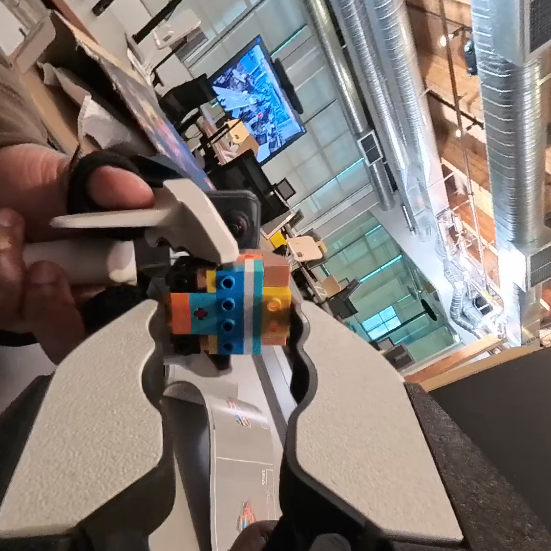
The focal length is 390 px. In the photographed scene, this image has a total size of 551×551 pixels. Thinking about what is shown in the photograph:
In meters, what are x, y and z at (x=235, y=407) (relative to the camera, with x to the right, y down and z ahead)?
(-0.039, 0.125, 0.353)

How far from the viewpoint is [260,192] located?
2.472 metres

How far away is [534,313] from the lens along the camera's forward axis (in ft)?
17.579

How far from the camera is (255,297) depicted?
5.43 inches

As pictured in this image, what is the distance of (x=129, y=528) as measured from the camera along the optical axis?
0.061m

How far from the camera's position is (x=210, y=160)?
3.763 metres

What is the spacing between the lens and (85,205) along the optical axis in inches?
6.35

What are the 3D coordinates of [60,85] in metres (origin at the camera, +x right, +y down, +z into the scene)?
(-0.295, -0.253, 0.541)

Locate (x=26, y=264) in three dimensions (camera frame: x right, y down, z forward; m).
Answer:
(-0.118, -0.005, 0.175)

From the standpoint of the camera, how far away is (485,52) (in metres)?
3.084

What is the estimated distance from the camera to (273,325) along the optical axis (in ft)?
0.463

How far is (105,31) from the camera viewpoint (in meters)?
1.880
